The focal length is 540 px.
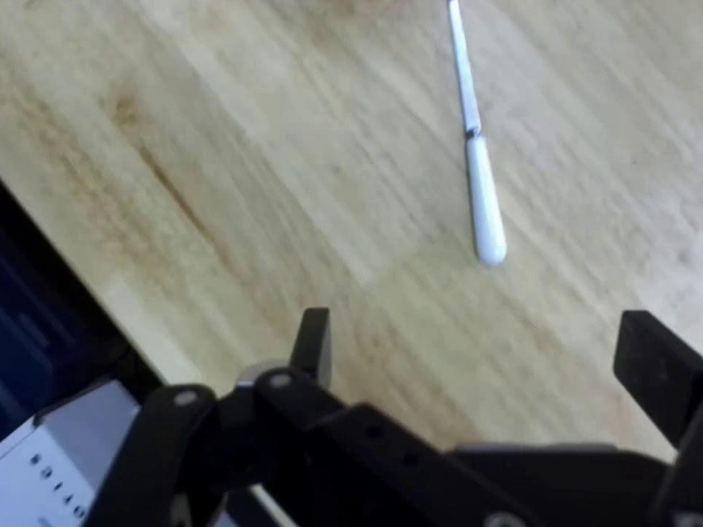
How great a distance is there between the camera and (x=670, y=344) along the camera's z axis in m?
0.129

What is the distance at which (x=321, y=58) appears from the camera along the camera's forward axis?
0.262 metres

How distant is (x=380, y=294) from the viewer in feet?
0.887

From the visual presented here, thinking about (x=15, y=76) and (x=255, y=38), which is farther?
(x=15, y=76)

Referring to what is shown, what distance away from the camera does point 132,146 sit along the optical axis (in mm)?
284

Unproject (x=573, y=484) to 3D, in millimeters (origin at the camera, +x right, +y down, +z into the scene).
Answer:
(36, 36, 86)

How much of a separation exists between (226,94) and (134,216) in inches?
3.17

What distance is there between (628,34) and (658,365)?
17.3 centimetres

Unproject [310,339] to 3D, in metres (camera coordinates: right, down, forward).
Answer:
(-0.010, 0.019, 0.136)

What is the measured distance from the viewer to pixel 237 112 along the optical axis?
0.893 ft

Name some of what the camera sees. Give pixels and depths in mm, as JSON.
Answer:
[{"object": "spoon", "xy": [485, 197], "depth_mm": 254}]

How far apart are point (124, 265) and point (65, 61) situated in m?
0.109

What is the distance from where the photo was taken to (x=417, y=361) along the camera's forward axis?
0.271 meters

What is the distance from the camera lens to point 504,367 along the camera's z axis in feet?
0.866

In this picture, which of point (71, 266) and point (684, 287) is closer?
point (684, 287)

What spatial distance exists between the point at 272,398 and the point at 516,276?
178mm

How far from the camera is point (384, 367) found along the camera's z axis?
275 millimetres
